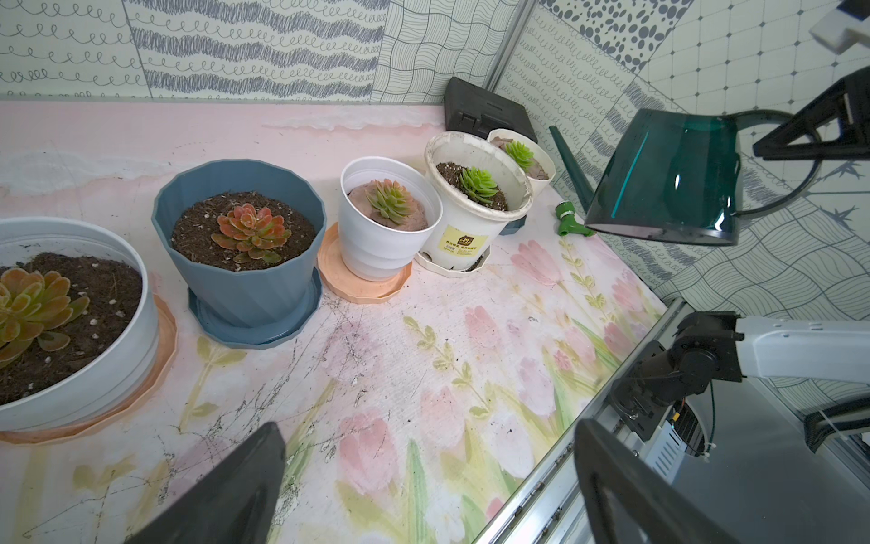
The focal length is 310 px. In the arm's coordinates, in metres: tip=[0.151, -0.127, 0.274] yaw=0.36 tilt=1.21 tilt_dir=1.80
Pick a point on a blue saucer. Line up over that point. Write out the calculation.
Blue saucer: at (264, 337)
Spot straight below the gripper: (341, 512)
Error right in the picture ≈ -0.111 m
Error up in the picture ≈ 0.141 m
Picture right, in the arm's axes = (cos(yaw), sin(yaw)) = (cos(0.36), sin(0.36)) = (0.936, 0.352)
Picture up, in the arm's axes = (-sin(yaw), cos(yaw)) = (-0.352, 0.936)
Move = error right × picture right + error up × picture up = -0.111 × (0.936, 0.352) + 0.141 × (-0.352, 0.936) = (-0.154, 0.093) m
Goal = tip + move = (0.151, -0.127) + (-0.154, 0.093) = (-0.003, -0.034) m
Length of the move = √((-0.154)² + 0.093²) = 0.180 m
Lined up before the move (within 0.02 m)? 0.180 ≥ 0.02, so no
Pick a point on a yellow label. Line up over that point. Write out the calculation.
Yellow label: at (460, 244)
Spot straight below the gripper: (341, 512)
Error right in the picture ≈ 0.110 m
Error up in the picture ≈ 0.288 m
Picture right, in the arm's axes = (cos(yaw), sin(yaw)) = (cos(0.36), sin(0.36)) = (0.936, 0.352)
Picture up, in the arm's axes = (-sin(yaw), cos(yaw)) = (-0.352, 0.936)
Move = error right × picture right + error up × picture up = 0.110 × (0.936, 0.352) + 0.288 × (-0.352, 0.936) = (0.002, 0.308) m
Goal = tip + move = (0.151, -0.127) + (0.002, 0.308) = (0.153, 0.181) m
Length of the move = √(0.002² + 0.308²) = 0.308 m
Lined up before the move (within 0.02 m)? 0.308 ≥ 0.02, so no
